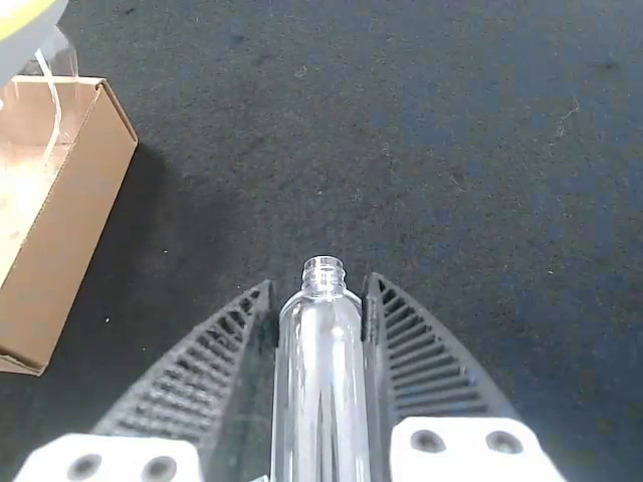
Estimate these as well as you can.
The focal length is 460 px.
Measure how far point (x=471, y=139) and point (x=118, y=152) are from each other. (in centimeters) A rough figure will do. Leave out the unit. 22
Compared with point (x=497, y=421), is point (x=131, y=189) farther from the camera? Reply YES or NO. YES
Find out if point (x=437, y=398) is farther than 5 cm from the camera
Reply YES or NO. YES
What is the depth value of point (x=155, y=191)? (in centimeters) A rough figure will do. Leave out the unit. 28
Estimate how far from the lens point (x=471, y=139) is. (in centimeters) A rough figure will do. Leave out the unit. 28
